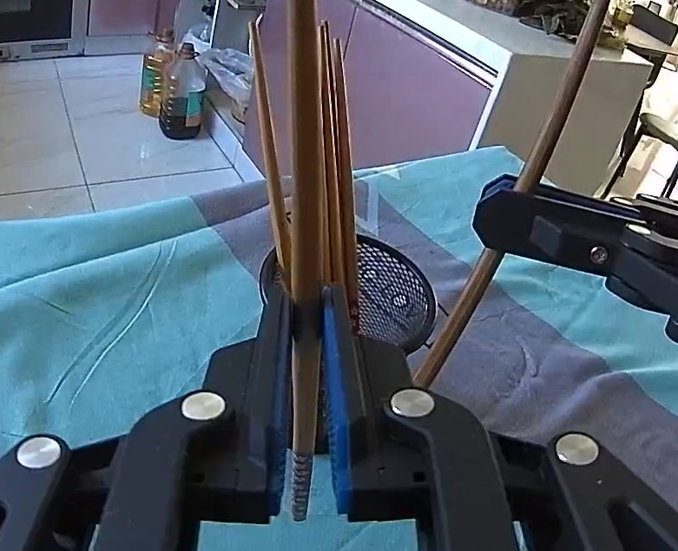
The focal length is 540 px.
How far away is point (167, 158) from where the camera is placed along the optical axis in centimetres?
171.6

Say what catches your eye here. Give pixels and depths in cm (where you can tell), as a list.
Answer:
- kitchen floor [19, 134]: 157.7 cm
- light brown chopstick [304, 160]: 11.4 cm
- black mesh holder [392, 289]

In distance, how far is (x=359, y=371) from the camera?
0.095 m

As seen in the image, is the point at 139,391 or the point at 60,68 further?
the point at 60,68

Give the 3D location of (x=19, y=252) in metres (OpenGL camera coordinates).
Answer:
(-0.215, 0.007, -0.318)

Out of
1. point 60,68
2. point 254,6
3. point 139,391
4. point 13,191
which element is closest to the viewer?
point 139,391

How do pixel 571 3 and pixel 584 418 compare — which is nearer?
pixel 584 418

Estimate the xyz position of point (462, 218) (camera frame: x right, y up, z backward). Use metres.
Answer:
(0.120, 0.053, -0.508)

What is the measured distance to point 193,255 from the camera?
1.225ft

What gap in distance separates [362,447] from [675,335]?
0.285ft

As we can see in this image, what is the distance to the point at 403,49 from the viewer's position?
0.947m

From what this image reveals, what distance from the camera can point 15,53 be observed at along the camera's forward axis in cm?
189.3

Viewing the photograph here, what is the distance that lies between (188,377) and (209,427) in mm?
240

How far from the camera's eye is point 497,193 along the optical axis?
15.2 centimetres

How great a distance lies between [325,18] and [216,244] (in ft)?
3.093

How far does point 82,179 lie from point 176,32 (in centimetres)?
86.4

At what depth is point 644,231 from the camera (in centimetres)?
13.2

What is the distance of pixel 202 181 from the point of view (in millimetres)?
1667
